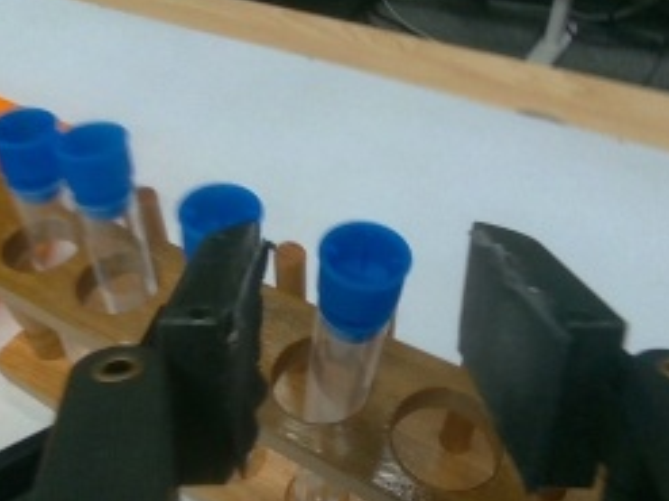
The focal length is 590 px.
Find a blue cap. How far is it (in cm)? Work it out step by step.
Position in the image: (364, 253)
Endpoints: (365, 223), (365, 337)
Span in pixels = 337 − 223 = 114 px
True span ≈ 2.0 cm
Depth = focal length × true span / span in pixels = 590 × 2.0 / 114 = 10.4 cm
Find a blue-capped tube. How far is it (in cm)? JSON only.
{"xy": [96, 166], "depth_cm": 12.8}
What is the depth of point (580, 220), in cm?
28.2
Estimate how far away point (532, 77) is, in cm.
41.2
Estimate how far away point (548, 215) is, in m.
0.286
